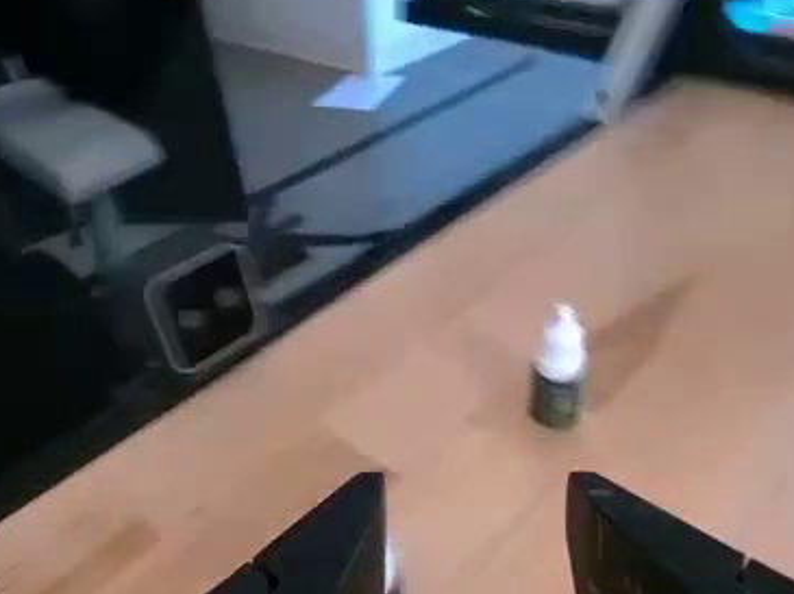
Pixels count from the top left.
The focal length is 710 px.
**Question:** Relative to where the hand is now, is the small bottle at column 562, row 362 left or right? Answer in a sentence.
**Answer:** In this image, the small bottle at column 562, row 362 sits on the gripper's right.

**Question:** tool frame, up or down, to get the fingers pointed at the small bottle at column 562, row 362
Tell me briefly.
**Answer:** Move the gripper down.

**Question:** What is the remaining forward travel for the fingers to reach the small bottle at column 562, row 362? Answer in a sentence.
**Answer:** Depth-wise, along the approach, the small bottle at column 562, row 362 lies in front of the fingers by 5.6 in.

